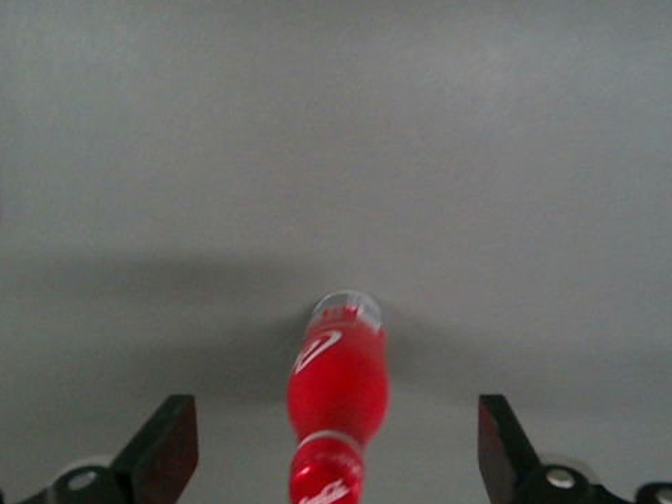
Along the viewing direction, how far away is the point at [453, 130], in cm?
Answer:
34.7
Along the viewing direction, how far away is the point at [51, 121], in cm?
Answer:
36.0
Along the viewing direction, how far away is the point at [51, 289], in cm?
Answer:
38.2
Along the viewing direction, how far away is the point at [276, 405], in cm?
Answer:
39.0
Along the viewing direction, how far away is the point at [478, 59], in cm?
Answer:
33.8
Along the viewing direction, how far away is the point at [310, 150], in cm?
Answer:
35.4
